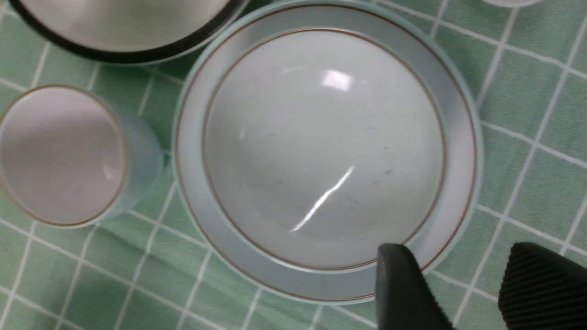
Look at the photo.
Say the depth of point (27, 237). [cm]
About 28.9 cm.

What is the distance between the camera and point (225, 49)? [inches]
Somewhere near 9.8 in.

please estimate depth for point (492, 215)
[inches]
Maybe 9.8 in.

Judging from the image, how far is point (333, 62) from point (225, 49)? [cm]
roughly 6.5 cm

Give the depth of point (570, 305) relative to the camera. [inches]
About 3.5 in from the camera.

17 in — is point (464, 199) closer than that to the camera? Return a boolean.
true

